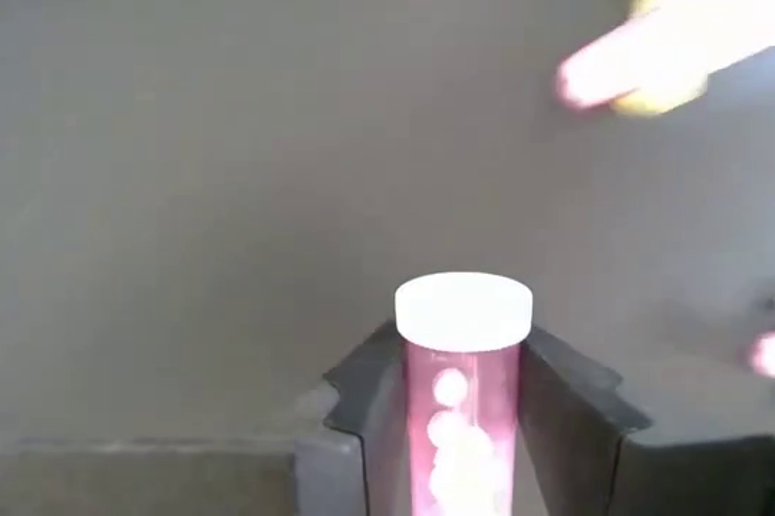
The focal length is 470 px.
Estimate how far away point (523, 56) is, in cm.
17.6
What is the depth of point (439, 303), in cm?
9.2
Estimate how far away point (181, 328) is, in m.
0.142
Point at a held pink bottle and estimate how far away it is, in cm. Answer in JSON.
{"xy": [462, 310], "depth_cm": 8.9}
